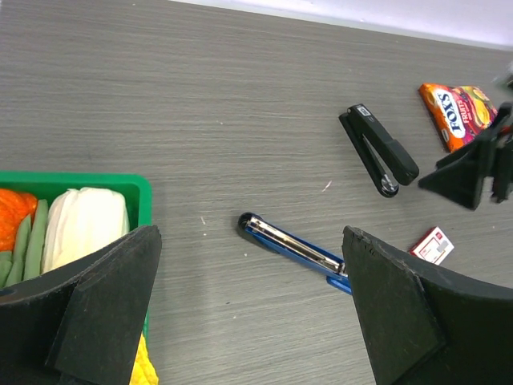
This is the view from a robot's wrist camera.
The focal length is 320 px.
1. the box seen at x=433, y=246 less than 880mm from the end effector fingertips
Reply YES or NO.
YES
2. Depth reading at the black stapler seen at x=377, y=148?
463mm
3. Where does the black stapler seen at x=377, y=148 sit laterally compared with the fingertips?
182mm to the right
